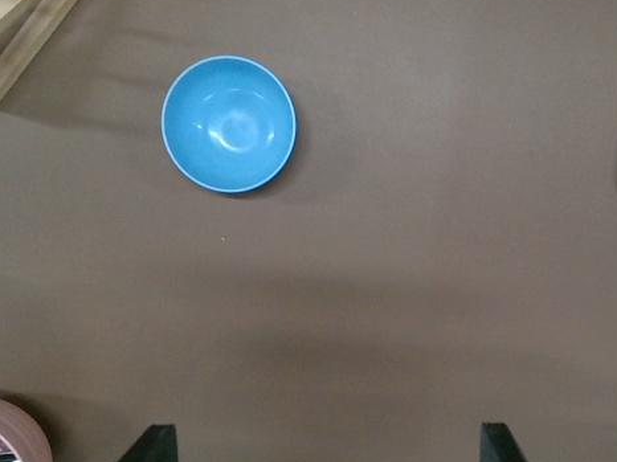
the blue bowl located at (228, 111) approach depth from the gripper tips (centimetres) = 40
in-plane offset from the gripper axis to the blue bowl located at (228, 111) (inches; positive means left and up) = (5, 6)
